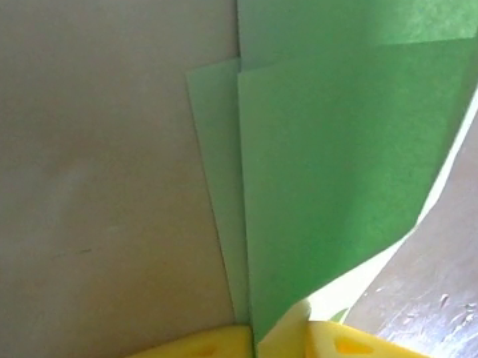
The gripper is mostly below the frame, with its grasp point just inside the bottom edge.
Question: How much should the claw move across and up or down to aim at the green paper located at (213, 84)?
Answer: Left by 0.9 centimeters; up by 4.8 centimeters

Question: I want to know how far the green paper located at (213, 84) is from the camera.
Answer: 7.4 centimeters

